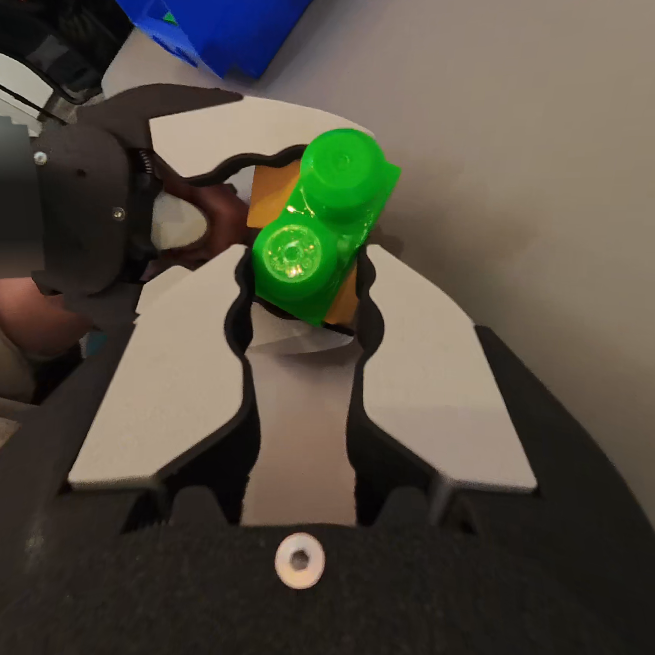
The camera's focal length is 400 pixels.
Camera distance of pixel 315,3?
Approx. 11.3 inches

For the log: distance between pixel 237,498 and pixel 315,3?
Approx. 13.7 inches

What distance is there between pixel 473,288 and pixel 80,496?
Approx. 5.9 inches

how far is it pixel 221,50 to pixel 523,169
Approx. 9.2 inches

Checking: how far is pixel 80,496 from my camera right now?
Approx. 2.4 inches

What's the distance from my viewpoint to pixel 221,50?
Approx. 10.6 inches

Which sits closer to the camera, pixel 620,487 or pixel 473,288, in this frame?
Pixel 620,487

